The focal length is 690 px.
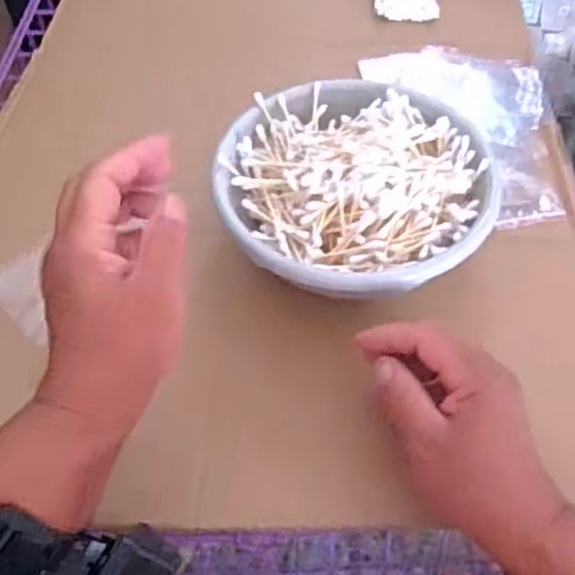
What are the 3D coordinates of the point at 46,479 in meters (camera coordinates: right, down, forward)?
(-0.102, 0.082, 0.322)

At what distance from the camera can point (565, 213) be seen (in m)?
0.514

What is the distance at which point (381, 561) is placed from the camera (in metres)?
0.942

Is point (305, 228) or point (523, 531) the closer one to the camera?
point (523, 531)

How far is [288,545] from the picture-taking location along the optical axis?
0.958m

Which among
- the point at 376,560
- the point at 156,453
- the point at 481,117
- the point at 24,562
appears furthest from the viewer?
the point at 376,560

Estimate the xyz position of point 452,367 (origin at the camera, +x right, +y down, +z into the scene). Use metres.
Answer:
(0.087, 0.041, 0.359)

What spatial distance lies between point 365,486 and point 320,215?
0.559 feet

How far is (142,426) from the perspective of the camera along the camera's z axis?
42.1 centimetres

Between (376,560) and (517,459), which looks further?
(376,560)

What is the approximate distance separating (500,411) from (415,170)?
178 mm

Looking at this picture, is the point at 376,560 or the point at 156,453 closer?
the point at 156,453

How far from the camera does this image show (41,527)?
0.311 meters

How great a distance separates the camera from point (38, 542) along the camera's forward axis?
31.0cm

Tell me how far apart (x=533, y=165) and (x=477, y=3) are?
9.20 inches

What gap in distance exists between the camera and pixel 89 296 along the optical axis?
1.100 ft

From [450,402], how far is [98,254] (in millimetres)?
190

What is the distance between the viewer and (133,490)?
40.3 centimetres

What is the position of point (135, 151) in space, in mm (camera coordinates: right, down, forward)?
(-77, -71, 364)

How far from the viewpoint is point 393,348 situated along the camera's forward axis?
1.278 ft

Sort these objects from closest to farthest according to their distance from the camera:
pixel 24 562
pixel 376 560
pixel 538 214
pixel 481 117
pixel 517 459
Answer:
pixel 24 562 < pixel 517 459 < pixel 538 214 < pixel 481 117 < pixel 376 560

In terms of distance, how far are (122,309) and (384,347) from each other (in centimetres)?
14.5

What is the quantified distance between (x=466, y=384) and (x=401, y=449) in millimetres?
51
